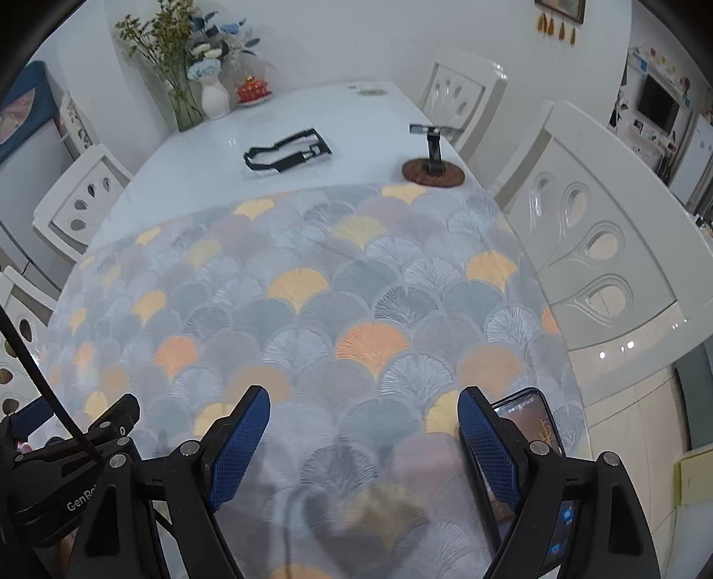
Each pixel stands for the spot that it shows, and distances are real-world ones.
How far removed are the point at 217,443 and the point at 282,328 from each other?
169 millimetres

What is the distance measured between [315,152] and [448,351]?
0.356m

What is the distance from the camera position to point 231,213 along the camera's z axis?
1.108ft

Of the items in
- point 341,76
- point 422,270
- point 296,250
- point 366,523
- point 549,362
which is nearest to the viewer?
point 366,523

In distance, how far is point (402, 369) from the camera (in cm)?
20.8

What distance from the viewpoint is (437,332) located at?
0.732 ft

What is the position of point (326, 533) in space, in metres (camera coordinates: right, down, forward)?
(-0.022, 0.169, 0.138)

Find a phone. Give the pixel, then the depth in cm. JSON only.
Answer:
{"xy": [539, 430], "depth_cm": 15.8}

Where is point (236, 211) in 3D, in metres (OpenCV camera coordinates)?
(-0.158, -0.106, 0.338)

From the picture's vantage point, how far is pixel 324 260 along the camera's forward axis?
27.7cm

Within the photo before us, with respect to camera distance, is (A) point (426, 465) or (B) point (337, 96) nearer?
(A) point (426, 465)

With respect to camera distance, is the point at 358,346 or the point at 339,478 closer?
the point at 339,478

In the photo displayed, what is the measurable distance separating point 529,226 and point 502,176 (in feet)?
0.341

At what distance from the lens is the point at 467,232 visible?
285 mm

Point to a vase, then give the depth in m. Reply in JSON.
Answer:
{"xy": [215, 99], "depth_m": 0.635}

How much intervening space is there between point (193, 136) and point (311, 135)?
46.2cm

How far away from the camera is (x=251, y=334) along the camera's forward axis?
0.773 feet

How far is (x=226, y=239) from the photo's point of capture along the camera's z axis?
1.020 feet

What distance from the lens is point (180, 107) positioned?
633 millimetres
